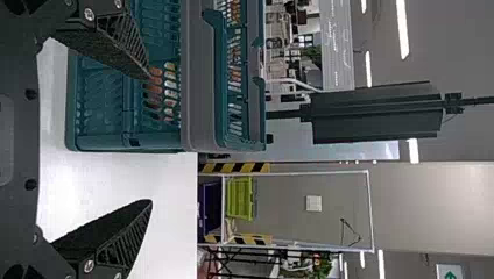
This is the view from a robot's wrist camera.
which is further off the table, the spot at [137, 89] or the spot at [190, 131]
spot at [190, 131]
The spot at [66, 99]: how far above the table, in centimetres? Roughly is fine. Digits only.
0
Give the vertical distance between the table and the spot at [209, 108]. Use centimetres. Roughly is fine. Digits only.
23
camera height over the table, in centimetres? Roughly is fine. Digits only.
36
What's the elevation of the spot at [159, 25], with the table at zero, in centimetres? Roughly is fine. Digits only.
15
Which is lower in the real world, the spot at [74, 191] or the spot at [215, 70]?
spot at [74, 191]
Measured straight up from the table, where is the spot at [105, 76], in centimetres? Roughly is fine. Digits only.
6
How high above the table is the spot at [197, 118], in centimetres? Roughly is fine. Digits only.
22
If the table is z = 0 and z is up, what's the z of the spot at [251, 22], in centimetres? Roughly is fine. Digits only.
22
